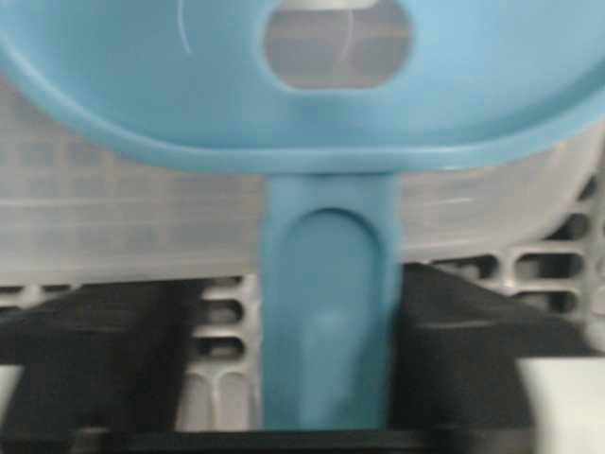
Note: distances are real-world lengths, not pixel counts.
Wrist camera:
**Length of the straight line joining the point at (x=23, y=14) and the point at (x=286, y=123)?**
I'd say 0.046 m.

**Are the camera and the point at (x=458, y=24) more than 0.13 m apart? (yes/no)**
No.

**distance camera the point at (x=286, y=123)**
Somewhere near 0.101 m.

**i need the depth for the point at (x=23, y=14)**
I'd say 0.097 m.

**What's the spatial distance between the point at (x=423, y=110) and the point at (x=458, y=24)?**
I'd say 0.015 m.

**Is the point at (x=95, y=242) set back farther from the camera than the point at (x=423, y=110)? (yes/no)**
Yes.

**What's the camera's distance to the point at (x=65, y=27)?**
That's 0.102 m.

